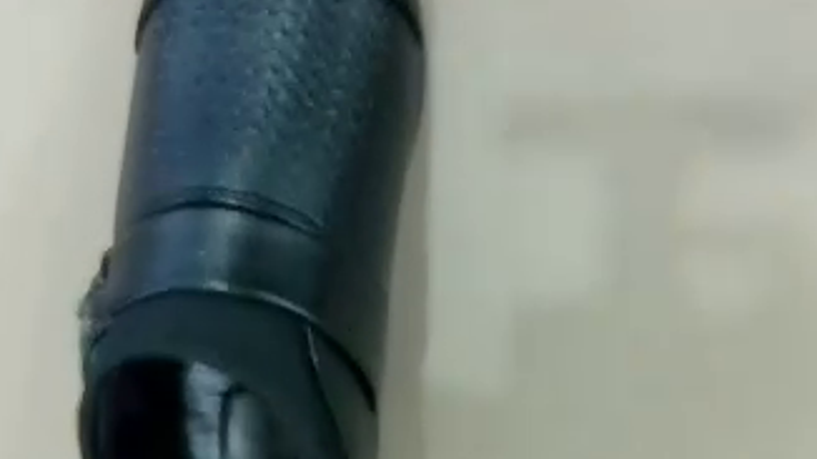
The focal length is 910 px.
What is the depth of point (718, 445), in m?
0.267
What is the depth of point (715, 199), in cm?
25.6
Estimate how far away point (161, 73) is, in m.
0.226
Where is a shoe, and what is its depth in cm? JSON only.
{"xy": [234, 309], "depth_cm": 19.7}
